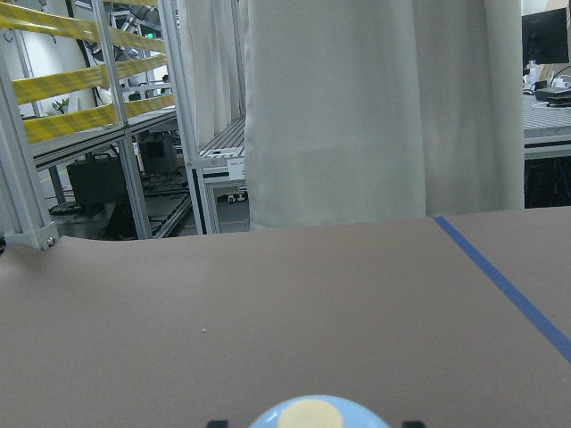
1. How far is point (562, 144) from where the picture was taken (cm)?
96.2 centimetres
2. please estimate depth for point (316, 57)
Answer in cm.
90.1 centimetres
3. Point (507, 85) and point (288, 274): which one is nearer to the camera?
Point (288, 274)
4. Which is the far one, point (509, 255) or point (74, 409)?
Point (509, 255)
